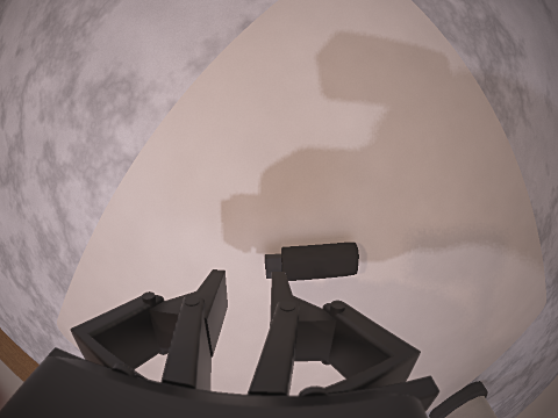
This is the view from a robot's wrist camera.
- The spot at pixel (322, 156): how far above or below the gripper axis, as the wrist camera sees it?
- Target offset 0.052 meters up.
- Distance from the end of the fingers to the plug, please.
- About 0.042 meters.
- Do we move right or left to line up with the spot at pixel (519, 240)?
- It's right for the spot at pixel (519, 240).
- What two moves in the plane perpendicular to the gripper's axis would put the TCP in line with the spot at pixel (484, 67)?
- Move 0.150 meters to the right and 0.122 meters up to align with the spot at pixel (484, 67).
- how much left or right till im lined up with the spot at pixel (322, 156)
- Looks like 0.035 meters to the right.
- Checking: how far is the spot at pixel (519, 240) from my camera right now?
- Depth: 0.135 meters.
